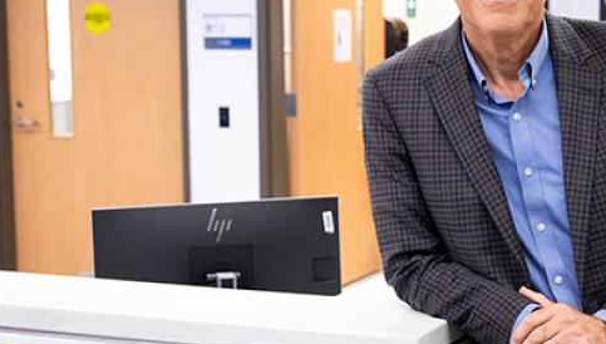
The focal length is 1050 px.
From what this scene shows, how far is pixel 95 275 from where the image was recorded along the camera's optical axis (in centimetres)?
204

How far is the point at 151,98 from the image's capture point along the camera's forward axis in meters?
5.46

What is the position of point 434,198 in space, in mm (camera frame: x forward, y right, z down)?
(1499, 189, 39)

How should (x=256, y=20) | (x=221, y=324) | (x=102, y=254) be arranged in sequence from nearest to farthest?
(x=221, y=324), (x=102, y=254), (x=256, y=20)

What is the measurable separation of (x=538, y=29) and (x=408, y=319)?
48 cm

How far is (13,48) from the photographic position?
5687 millimetres

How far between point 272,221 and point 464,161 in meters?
0.70

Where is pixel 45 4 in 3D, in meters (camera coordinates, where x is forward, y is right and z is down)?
(5.59, -1.36, -0.89)

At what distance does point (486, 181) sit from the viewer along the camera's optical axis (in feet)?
4.78

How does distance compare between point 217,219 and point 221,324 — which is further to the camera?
point 217,219

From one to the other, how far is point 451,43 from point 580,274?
39 centimetres

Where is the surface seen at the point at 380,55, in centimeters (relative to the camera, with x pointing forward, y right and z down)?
(600, 45, -67)

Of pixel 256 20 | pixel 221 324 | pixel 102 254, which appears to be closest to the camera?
pixel 221 324

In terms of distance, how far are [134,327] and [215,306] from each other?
4.3 inches

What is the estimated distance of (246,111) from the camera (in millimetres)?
5181

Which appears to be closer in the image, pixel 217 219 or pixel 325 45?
pixel 217 219

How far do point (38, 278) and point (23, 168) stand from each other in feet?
13.9

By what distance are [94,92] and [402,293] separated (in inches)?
169

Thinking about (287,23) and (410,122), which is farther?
(287,23)

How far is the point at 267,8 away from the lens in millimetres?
5095

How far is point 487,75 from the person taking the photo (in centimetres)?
156

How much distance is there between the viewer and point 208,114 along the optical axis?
5.25 meters

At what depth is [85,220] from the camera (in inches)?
225
